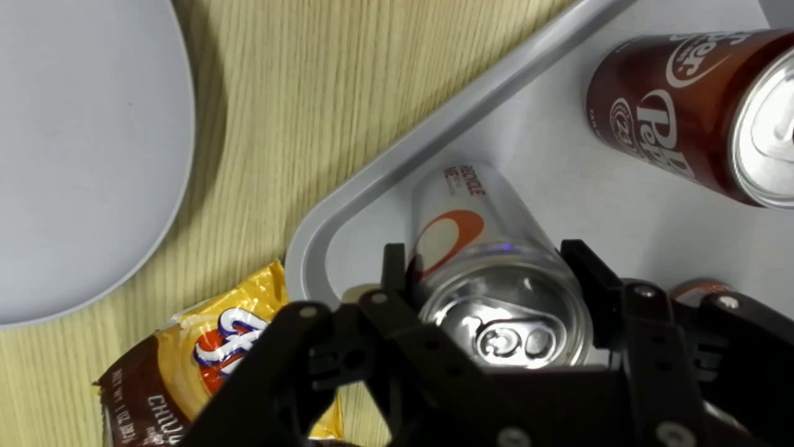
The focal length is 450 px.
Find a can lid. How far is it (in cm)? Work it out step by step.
Location: (762, 132)
Opposite edges: (762, 72), (762, 205)
Size in the image = 205 − 72 = 133 px
Actual size ≈ 4.3 cm
Depth = focal length × actual size / size in the image = 450 × 4.3 / 133 = 14.5 cm
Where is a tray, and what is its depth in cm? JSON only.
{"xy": [671, 233], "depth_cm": 26.7}
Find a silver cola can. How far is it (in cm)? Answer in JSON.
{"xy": [497, 289], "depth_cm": 13.1}
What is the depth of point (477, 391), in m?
0.082
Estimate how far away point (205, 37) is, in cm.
22.3
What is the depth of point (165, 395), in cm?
23.9
